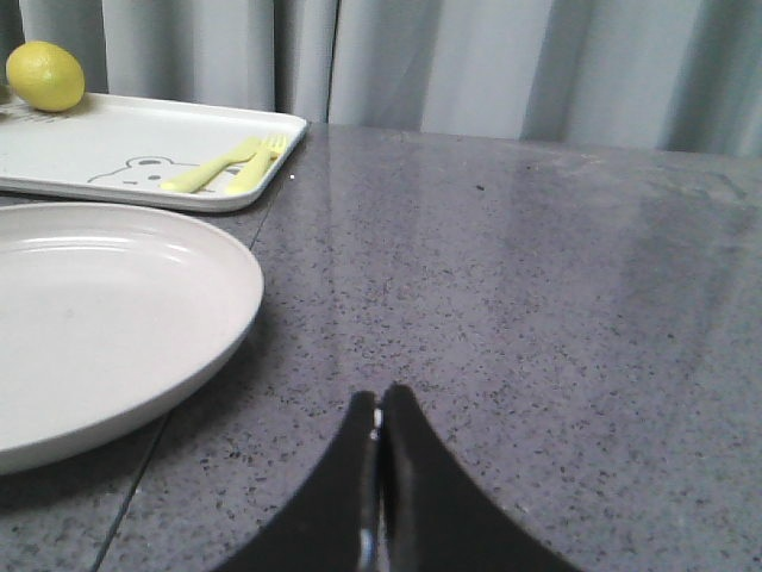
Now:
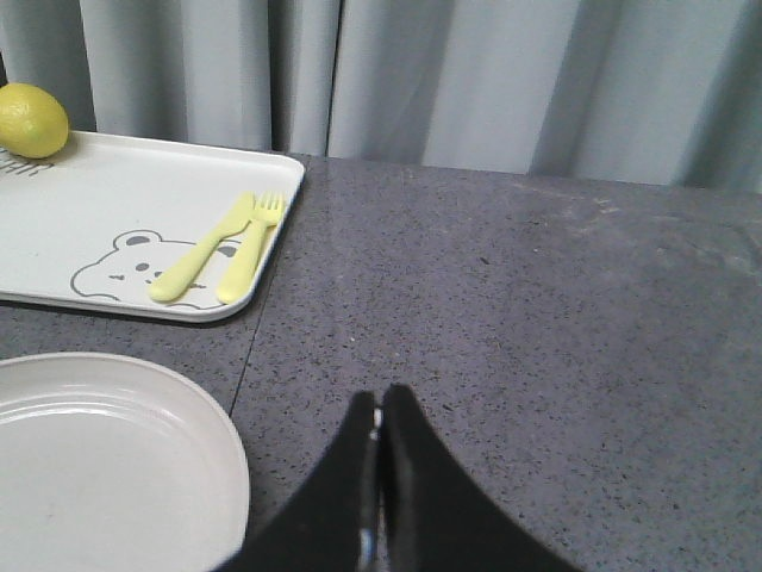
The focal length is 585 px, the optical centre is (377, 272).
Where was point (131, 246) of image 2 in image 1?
[143, 165]
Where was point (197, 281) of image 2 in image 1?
[206, 187]
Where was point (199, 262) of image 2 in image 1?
[208, 176]
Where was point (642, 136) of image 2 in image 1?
[624, 104]
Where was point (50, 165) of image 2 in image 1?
[65, 117]
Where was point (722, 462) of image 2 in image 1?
[714, 310]
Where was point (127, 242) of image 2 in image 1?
[140, 163]
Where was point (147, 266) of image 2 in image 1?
[158, 177]
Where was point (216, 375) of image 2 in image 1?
hidden
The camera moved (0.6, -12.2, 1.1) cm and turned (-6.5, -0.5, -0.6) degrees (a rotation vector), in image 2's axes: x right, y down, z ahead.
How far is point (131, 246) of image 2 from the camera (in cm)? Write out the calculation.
Same point in image 1: (143, 165)
Lens distortion: small
Without the rotation = (143, 165) rotated by (6.5, 0.5, 0.6) degrees = (144, 93)
Parallax in y = 93 - 246 = -153 px
Pixels from centre = 93 - 272 = -179 px
Depth = (focal length * move down - pixels from centre * move ahead) / parallax = (585 * (-12.2) - (-179) * 1.1) / (-153) = (-7137 - (-196.9)) / (-153) = -6940.1 / (-153) = 45.4 cm
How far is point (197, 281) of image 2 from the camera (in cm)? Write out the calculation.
Same point in image 1: (206, 187)
Lens distortion: small
Without the rotation = (206, 187) rotated by (6.5, 0.5, 0.6) degrees = (209, 116)
Parallax in y = 116 - 281 = -165 px
Pixels from centre = 116 - 272 = -156 px
Depth = (focal length * move down - pixels from centre * move ahead) / parallax = (585 * (-12.2) - (-156) * 1.1) / (-165) = (-7137 - (-171.6)) / (-165) = -6965.4 / (-165) = 42.2 cm
